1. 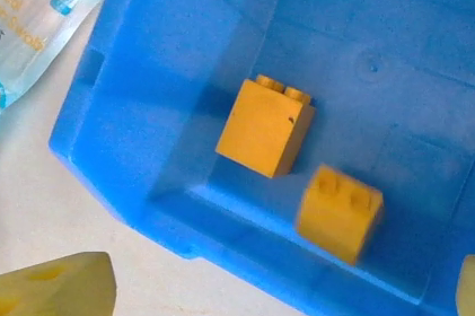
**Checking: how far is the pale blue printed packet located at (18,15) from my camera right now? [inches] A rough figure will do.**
11 inches.

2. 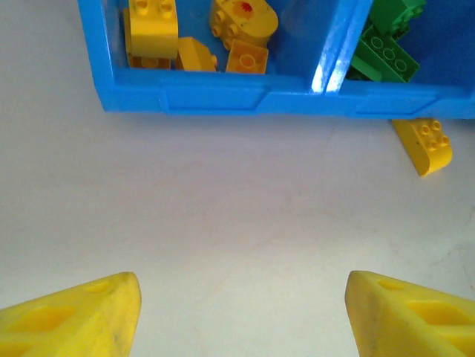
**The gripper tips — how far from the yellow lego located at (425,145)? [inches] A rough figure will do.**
10 inches.

